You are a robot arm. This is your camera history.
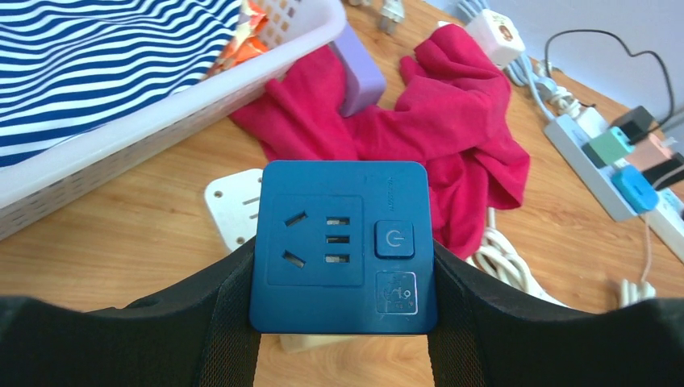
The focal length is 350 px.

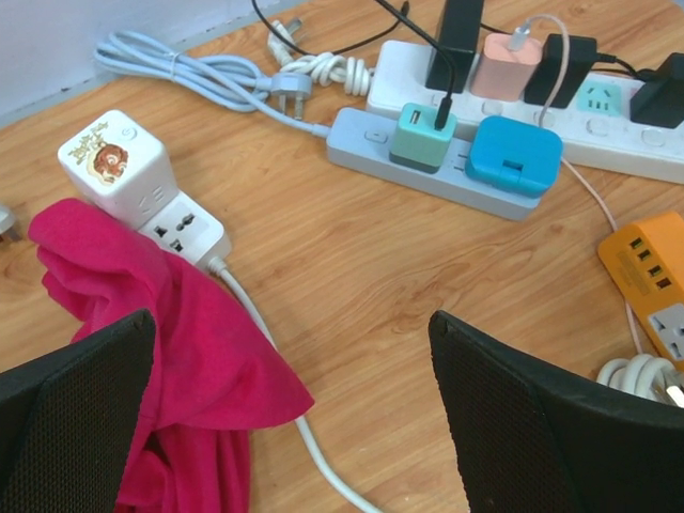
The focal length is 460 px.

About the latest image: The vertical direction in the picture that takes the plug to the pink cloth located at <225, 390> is down.
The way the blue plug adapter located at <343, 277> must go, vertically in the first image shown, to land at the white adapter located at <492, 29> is up.
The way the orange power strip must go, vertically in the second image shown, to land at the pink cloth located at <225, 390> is down.
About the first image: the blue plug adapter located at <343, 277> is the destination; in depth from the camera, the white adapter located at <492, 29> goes closer
